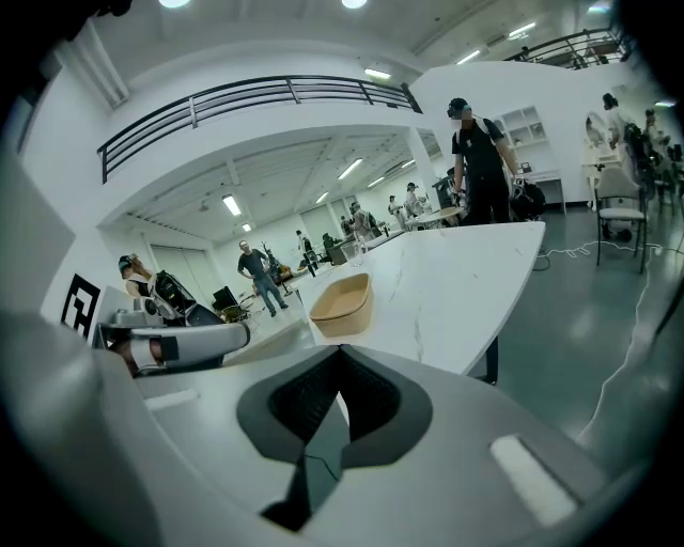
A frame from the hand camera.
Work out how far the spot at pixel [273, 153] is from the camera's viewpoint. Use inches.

94.4 inches

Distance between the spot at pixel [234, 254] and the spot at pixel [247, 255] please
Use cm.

245.2 centimeters

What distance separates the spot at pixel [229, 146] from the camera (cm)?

141.6 centimeters

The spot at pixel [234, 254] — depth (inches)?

197.9 inches

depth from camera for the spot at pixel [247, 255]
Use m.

3.255 meters

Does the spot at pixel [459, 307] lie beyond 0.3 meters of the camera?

no

